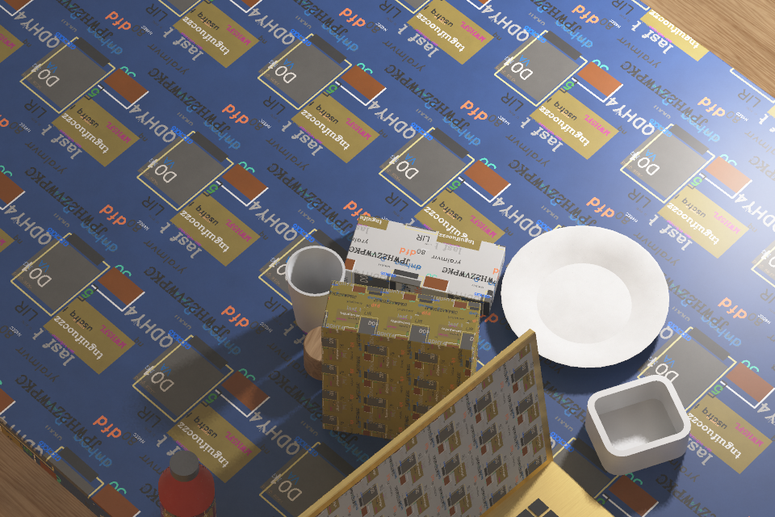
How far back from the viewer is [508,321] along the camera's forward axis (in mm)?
3392

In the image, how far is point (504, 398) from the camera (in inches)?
124.83

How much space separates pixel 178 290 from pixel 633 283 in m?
0.510

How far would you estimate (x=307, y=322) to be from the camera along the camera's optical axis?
11.090 ft

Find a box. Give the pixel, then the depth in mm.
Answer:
[391, 356], 3186 mm

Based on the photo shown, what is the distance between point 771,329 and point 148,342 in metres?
0.692

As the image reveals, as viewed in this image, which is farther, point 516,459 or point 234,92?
point 234,92

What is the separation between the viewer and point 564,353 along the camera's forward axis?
11.081 feet

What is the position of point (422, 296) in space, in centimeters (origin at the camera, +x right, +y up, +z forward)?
(3.6, -4.0, 318.4)

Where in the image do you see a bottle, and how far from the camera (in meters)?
(186, 488), 3.146 meters

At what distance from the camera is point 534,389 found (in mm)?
3202

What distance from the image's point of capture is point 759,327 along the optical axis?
134.45 inches

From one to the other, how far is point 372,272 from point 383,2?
40.4 centimetres

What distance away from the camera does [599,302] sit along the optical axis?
11.240 ft

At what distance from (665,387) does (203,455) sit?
0.506m

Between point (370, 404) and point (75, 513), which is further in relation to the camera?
point (75, 513)

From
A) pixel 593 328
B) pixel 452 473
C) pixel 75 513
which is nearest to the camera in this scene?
pixel 452 473

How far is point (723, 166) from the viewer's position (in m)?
3.534

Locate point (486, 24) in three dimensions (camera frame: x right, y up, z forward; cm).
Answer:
(11.8, 27.8, 364.3)
